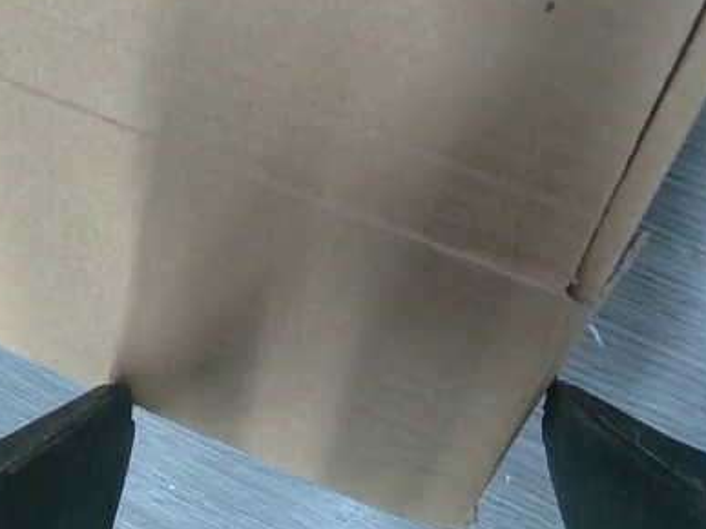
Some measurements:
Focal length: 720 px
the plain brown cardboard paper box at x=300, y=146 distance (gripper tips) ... 2 inches
